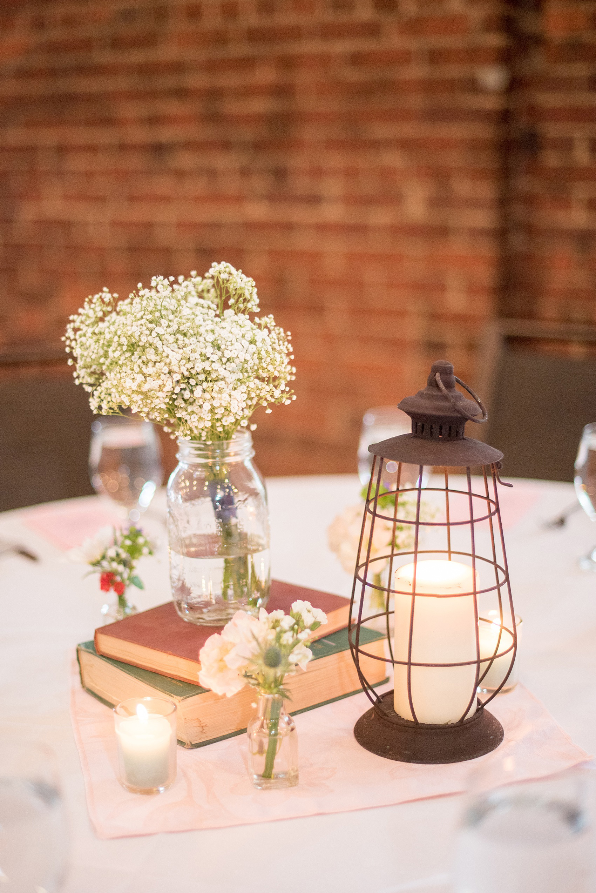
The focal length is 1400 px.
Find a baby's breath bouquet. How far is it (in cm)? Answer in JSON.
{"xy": [203, 408], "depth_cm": 124.5}
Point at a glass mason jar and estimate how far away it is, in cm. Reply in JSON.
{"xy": [218, 531], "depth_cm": 130.7}
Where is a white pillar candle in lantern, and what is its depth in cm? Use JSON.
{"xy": [434, 640], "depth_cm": 118.1}
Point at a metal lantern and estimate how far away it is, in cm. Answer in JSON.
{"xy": [434, 582], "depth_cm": 119.1}
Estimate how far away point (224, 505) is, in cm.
130.7
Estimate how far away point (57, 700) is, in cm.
132.4
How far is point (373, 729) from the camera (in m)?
1.224
